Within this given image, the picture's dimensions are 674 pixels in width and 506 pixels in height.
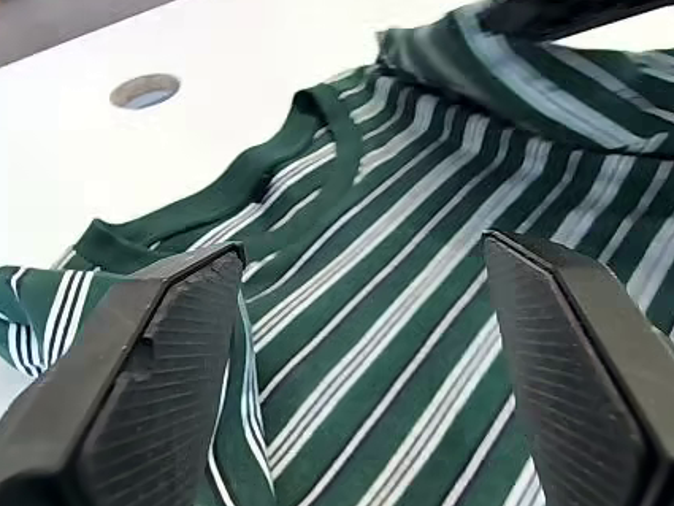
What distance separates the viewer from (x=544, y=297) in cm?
7.3

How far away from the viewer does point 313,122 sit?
321 millimetres

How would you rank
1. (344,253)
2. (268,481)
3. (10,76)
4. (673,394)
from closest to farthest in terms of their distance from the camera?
(673,394) → (268,481) → (344,253) → (10,76)

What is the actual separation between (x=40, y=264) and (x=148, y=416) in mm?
247

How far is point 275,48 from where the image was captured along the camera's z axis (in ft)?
1.380

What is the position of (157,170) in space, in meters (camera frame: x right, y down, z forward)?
(-0.121, -0.056, 0.319)

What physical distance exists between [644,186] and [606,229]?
0.029 m

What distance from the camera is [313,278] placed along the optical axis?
0.243 metres

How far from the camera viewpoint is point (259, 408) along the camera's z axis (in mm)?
200

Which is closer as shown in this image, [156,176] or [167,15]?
[156,176]

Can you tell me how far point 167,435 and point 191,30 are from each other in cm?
46.3

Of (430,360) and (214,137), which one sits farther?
(214,137)

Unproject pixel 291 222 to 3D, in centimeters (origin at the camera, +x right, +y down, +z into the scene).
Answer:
(-2.6, -1.7, 26.8)

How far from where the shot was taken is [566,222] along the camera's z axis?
0.251 metres

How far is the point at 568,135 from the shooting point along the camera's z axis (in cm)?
25.0

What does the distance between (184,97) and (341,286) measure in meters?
0.234

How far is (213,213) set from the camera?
27.5cm

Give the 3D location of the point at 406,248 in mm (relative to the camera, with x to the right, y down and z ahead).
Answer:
(37, -3, 253)

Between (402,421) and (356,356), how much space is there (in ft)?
0.110

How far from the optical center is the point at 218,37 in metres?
0.439

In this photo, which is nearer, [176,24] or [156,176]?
[156,176]

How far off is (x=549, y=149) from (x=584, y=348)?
0.751ft

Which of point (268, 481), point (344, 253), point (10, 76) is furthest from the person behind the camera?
point (10, 76)
